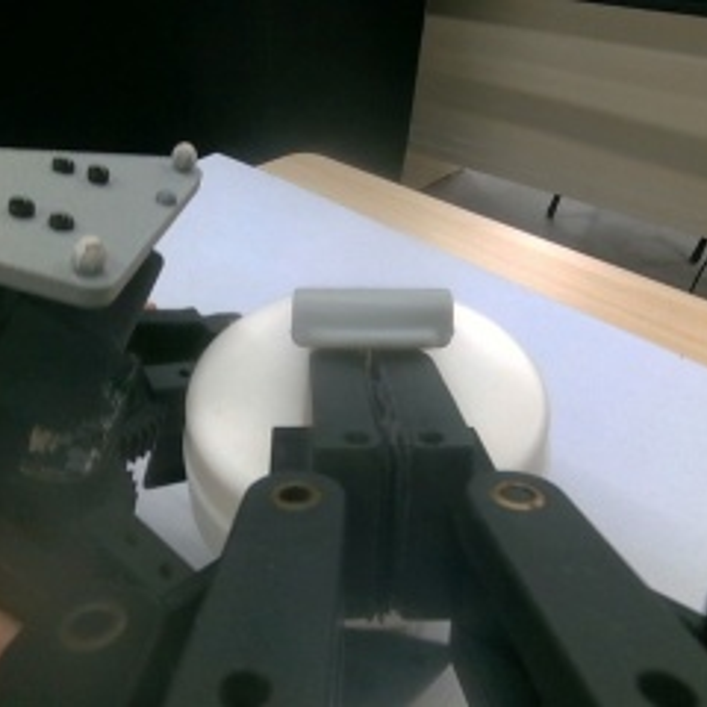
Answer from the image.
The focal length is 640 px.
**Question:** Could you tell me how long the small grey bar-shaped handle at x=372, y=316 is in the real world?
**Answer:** About 0.027 m.

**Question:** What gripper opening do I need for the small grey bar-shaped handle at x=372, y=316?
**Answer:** About 0.010 m.

